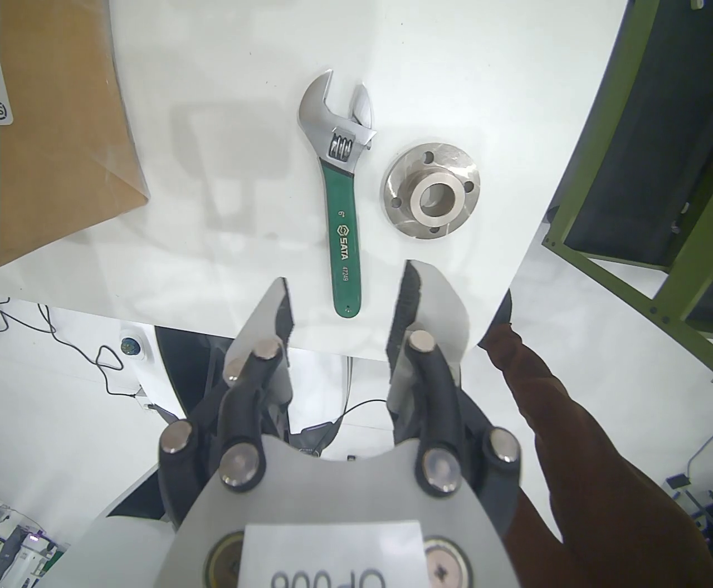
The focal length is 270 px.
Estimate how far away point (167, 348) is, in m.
0.647
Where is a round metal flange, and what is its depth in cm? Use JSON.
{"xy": [431, 186], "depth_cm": 14.7}
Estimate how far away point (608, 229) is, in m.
0.616
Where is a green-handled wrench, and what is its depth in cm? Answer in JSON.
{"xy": [337, 140], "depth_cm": 14.7}
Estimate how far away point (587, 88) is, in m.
0.128
